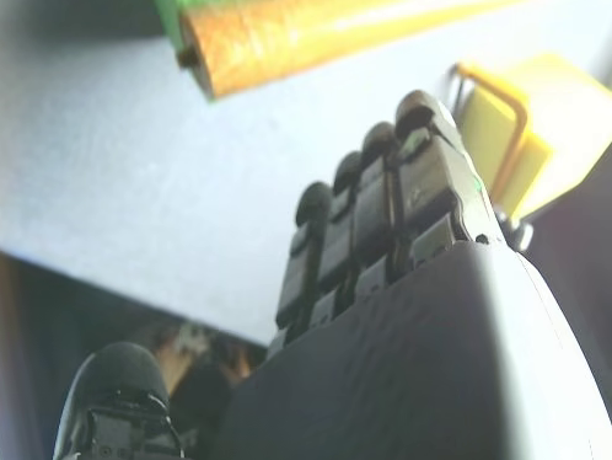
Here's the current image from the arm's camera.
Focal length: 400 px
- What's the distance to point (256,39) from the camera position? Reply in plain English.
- It's roughly 13.6 cm from the lens.
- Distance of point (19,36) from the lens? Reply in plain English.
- The camera is 17.9 cm from point (19,36).
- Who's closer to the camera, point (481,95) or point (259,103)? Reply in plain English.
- Closer: point (259,103)
